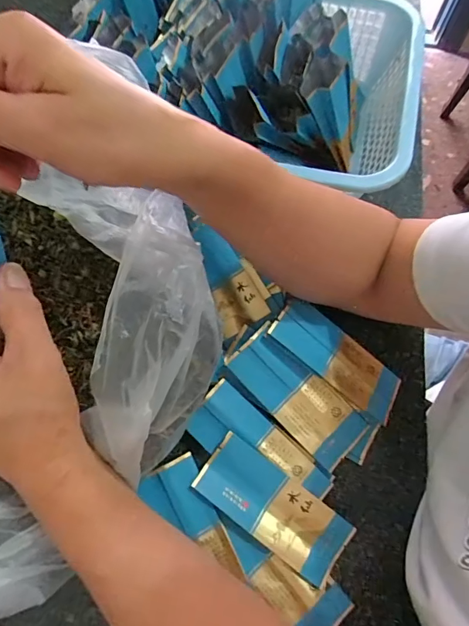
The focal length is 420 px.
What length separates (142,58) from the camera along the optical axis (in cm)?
37.5

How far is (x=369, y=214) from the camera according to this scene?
33.8cm

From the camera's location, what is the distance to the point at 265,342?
0.364 metres

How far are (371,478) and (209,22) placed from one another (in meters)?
0.440

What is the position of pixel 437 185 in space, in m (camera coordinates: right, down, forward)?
(0.681, -0.426, 1.412)

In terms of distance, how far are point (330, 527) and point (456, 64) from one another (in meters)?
1.832

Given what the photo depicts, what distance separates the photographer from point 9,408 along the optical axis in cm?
21.2

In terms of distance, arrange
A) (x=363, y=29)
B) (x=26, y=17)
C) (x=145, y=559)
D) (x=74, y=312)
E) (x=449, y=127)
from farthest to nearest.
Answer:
(x=449, y=127), (x=363, y=29), (x=74, y=312), (x=145, y=559), (x=26, y=17)

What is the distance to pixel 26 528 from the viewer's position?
25.3cm

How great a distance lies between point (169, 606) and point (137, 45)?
16.58 inches

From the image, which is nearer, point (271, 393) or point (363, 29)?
point (271, 393)

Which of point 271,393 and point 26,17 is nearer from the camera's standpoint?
point 26,17

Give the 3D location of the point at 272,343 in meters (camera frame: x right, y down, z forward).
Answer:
(0.033, 0.027, 0.363)

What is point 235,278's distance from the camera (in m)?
0.402

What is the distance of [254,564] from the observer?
337 millimetres

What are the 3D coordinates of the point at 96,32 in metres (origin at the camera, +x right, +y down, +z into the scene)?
(-0.125, -0.253, 0.380)

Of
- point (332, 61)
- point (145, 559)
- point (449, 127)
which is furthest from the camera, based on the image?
point (449, 127)

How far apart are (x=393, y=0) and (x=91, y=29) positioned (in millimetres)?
316

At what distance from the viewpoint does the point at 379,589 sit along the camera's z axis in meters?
0.335

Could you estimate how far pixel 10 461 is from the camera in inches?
8.76

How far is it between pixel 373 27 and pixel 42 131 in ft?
1.485

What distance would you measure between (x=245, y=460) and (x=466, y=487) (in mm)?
163
